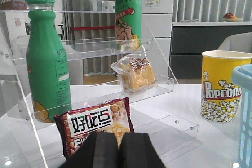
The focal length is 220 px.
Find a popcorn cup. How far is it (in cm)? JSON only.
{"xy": [224, 86], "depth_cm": 54.6}
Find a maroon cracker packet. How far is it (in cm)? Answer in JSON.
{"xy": [95, 126], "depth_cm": 36.7}
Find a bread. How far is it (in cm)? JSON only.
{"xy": [137, 74], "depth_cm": 48.0}
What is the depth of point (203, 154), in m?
0.46
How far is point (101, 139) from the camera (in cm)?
10.5
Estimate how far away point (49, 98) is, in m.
0.36
